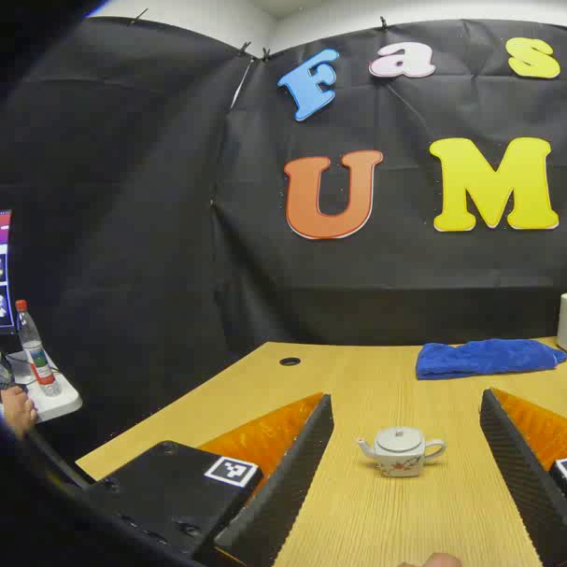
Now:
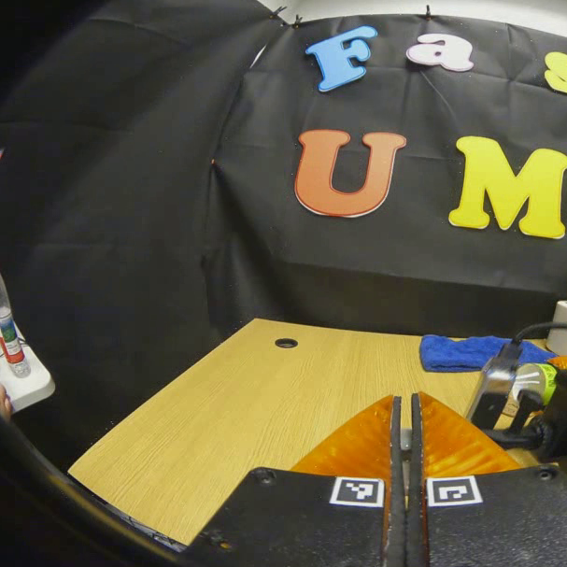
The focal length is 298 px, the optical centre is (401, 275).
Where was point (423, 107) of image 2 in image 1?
[394, 119]
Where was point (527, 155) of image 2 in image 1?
[504, 148]
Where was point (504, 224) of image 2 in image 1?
[492, 222]
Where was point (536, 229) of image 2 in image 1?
[526, 222]
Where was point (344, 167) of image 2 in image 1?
[328, 190]
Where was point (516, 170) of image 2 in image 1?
[494, 165]
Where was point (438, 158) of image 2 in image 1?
[416, 166]
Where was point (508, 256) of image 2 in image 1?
[502, 254]
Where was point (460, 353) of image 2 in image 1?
[454, 359]
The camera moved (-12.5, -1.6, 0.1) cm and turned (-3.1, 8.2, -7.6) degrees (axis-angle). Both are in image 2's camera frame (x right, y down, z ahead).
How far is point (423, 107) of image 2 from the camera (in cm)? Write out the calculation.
In image 1: (394, 119)
Lens distortion: too large to triangulate
Depth by eye ≈ 76.5 cm
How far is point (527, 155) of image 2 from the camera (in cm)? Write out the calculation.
In image 1: (504, 148)
Lens distortion: too large to triangulate
Depth by eye ≈ 74.7 cm
